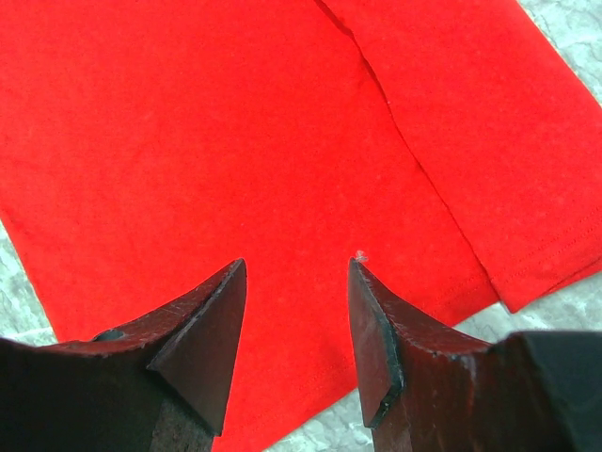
The off-center distance of the t-shirt at 187,122 from the gripper centerline is 80 millimetres left.
Looking down the gripper's axis, the fingertips are behind the t-shirt at 187,122 by 136 millimetres.
